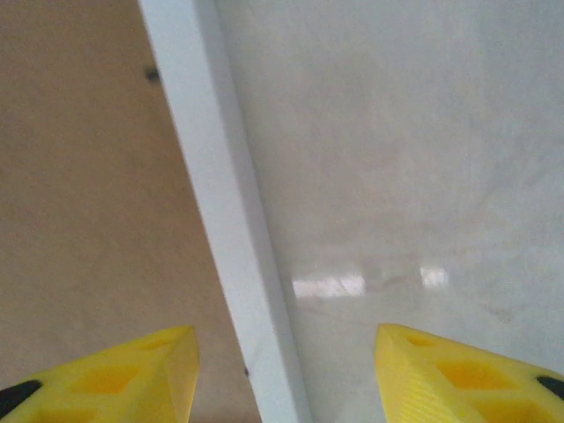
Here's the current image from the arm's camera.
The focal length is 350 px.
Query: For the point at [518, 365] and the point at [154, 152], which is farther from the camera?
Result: point at [154, 152]
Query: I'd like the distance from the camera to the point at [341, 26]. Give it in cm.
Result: 12.7
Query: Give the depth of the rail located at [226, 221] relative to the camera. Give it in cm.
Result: 14.5
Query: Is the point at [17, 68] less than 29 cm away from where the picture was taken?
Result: Yes
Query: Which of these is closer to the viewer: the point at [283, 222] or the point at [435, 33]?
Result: point at [435, 33]
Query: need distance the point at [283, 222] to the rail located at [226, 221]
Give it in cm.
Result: 2.7
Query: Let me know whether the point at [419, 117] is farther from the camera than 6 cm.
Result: Yes
